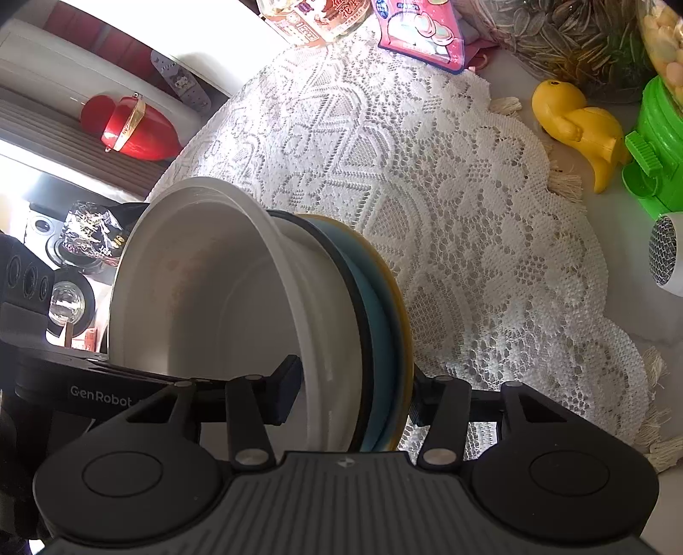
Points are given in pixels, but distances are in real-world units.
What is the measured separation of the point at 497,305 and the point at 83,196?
1850 mm

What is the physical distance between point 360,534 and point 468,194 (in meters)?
0.186

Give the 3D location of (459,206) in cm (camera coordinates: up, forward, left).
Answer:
(5.0, 18.2, -6.9)

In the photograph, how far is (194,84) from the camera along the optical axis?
145.8 centimetres

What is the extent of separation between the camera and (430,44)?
0.674 feet

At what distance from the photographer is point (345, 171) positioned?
244 mm

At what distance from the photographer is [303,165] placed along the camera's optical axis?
0.900ft

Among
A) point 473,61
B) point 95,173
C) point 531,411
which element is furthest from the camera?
point 95,173

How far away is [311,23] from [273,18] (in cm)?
5.3

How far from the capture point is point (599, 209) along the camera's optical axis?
13.0 centimetres

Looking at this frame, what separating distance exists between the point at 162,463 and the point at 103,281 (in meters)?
2.556

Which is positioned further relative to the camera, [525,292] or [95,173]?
[95,173]

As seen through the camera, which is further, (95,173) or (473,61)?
(95,173)

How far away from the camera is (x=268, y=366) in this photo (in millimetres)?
151

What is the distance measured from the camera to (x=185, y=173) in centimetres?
45.3

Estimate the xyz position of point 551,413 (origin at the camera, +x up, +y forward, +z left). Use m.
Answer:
(-0.033, 0.066, -0.053)

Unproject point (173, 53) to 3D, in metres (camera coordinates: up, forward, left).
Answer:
(1.171, 1.085, 0.863)

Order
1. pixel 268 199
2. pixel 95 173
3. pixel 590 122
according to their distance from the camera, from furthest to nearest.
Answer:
pixel 95 173 → pixel 268 199 → pixel 590 122

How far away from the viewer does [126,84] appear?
1077 millimetres

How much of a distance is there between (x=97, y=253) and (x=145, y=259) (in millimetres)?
519

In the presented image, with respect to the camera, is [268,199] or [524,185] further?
[268,199]

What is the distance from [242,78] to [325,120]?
1.547 metres

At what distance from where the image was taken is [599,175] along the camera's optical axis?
0.124 m
